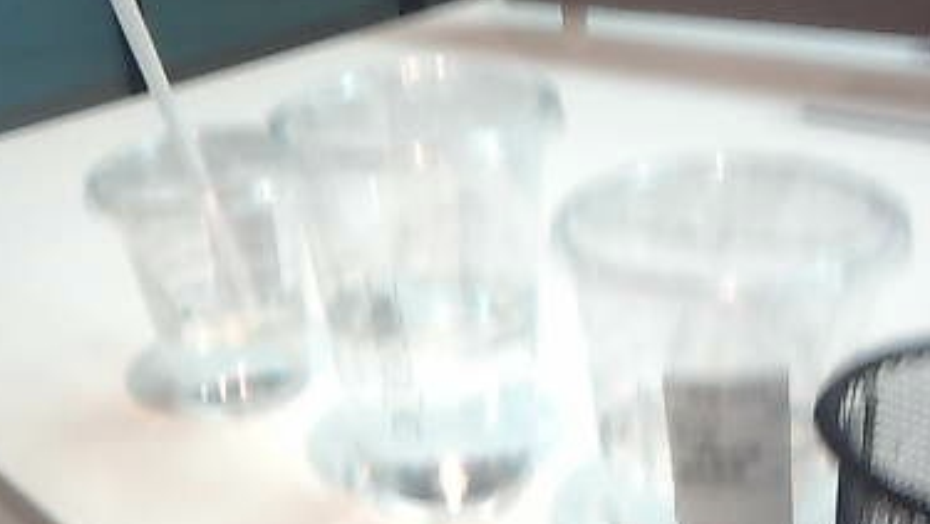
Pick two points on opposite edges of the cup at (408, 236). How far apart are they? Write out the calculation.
Physical size ≈ 15.8 cm
Endpoints: (390, 505), (420, 59)
Size in the image = √((420 - 390)² + (505 - 59)²) = 447 px
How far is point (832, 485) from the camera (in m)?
0.327
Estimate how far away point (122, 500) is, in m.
0.437
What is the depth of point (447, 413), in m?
0.376
